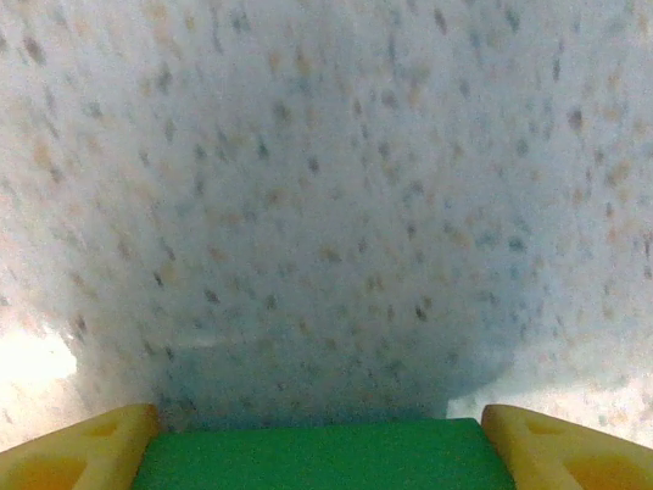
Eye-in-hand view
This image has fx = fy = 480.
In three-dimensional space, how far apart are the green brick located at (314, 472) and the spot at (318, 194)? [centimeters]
About 4.7 centimeters.
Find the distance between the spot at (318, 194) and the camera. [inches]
The spot at (318, 194) sits about 3.3 inches away.
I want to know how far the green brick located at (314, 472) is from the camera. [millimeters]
Its depth is about 79 millimeters.
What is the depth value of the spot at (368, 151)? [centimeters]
That's 8.2 centimeters.
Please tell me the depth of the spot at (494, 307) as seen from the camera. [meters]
The spot at (494, 307) sits about 0.096 meters away.
